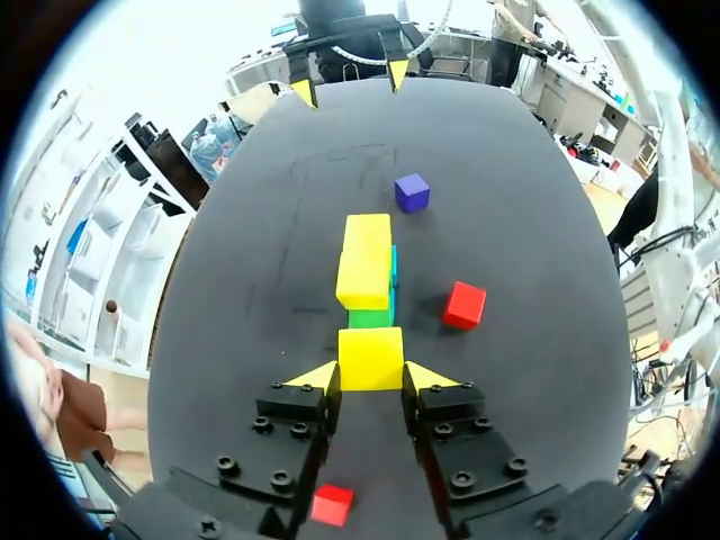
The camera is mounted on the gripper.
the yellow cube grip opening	2.9 centimetres
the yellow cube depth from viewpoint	10.3 centimetres
